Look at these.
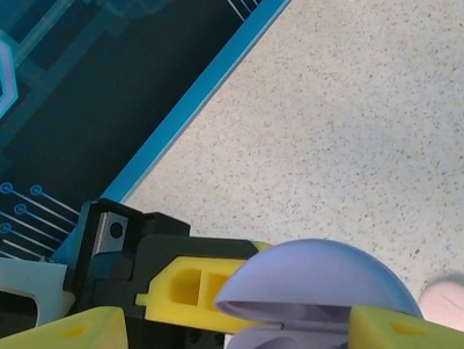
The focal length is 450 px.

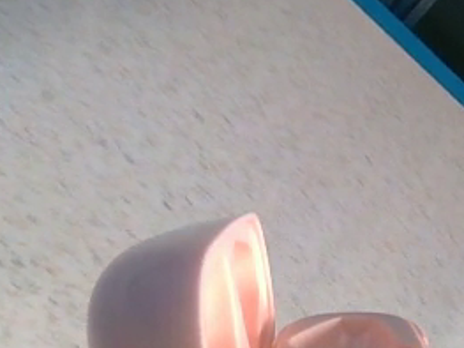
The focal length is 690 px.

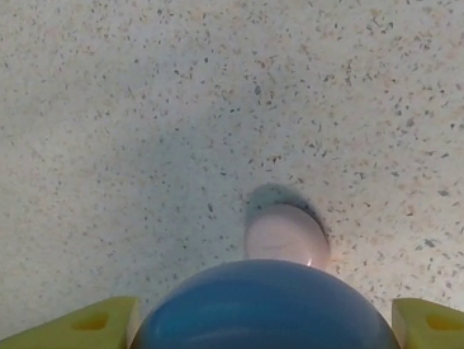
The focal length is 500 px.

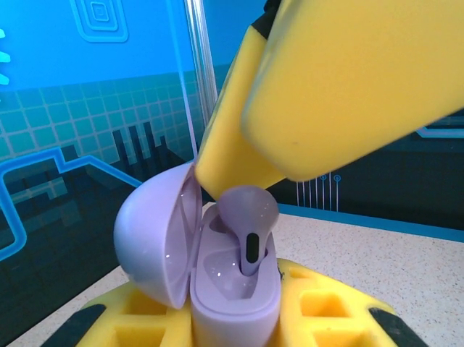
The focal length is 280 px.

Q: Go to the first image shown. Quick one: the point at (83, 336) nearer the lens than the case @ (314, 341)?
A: Yes
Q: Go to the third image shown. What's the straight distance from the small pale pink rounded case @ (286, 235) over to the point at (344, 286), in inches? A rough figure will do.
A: The point at (344, 286) lies at a distance from the small pale pink rounded case @ (286, 235) of about 7 inches.
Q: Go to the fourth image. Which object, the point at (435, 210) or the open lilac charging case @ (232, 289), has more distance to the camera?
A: Between the point at (435, 210) and the open lilac charging case @ (232, 289), the more distant from the lens is the point at (435, 210).
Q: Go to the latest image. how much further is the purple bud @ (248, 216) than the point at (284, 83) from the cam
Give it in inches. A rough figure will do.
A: The range offset of the purple bud @ (248, 216) beyond the point at (284, 83) is 1 inch.
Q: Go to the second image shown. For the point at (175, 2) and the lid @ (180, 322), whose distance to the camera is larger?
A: Of the point at (175, 2) and the lid @ (180, 322), the more distant from the viewpoint is the point at (175, 2).
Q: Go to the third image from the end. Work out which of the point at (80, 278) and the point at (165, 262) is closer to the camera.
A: Of the point at (80, 278) and the point at (165, 262), the shallower in depth is the point at (165, 262).
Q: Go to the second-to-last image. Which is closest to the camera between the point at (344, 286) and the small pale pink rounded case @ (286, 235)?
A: In the depth comparison of the point at (344, 286) and the small pale pink rounded case @ (286, 235), the closer one is the point at (344, 286).
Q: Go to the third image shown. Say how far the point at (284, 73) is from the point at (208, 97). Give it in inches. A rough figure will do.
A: The direct distance between the point at (284, 73) and the point at (208, 97) works out to 2 inches.
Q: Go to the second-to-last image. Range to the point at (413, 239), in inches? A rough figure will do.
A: The distance between the lens and the point at (413, 239) is 9 inches.
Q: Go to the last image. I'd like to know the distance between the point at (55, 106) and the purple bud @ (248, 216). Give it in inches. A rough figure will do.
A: In the real scene, the point at (55, 106) and the purple bud @ (248, 216) are separated by 23 inches, point to point.
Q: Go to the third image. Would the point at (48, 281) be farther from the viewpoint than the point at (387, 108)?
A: Yes
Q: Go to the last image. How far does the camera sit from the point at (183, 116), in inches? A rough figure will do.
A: Seen from the camera, the point at (183, 116) lies at a depth of 31 inches.
